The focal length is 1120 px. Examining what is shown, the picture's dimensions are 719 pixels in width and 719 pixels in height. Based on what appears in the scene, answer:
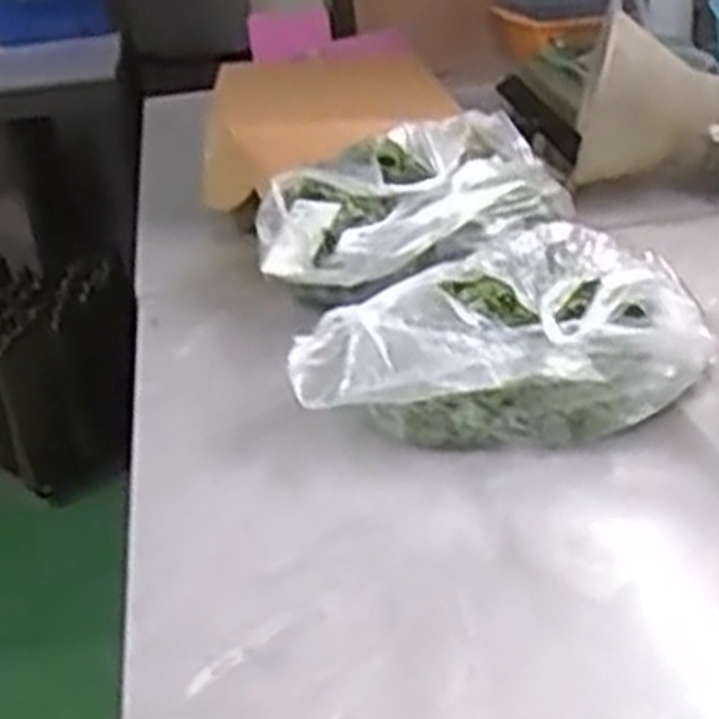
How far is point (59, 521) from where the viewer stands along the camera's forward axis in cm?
216.4

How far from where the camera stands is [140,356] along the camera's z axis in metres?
0.904

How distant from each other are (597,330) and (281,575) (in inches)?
9.78

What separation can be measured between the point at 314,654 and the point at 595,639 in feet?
0.482

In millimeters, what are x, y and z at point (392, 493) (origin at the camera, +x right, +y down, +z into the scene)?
(21, 86, 724)

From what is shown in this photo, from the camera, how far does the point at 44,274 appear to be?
7.229ft

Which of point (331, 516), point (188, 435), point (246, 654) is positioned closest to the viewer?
point (246, 654)

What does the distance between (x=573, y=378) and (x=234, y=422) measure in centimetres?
25.8

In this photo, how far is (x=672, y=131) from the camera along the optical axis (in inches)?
41.75

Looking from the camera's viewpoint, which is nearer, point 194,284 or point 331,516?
point 331,516

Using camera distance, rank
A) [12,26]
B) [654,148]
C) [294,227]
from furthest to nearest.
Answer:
[12,26] → [654,148] → [294,227]

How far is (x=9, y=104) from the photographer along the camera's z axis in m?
1.982

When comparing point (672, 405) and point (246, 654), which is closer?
point (246, 654)

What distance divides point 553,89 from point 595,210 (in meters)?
0.470

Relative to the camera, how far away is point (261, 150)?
1.142 meters

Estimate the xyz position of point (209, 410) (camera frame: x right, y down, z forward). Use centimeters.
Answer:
(-11.2, 3.8, 85.5)

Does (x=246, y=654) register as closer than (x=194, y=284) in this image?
Yes

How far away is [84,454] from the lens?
208.9 cm

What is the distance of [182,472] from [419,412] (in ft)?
0.567

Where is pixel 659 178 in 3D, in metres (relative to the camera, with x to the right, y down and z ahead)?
(0.300, -0.181, 1.094)

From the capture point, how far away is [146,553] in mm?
707

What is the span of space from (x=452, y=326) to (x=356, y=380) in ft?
0.260

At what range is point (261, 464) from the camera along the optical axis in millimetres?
787
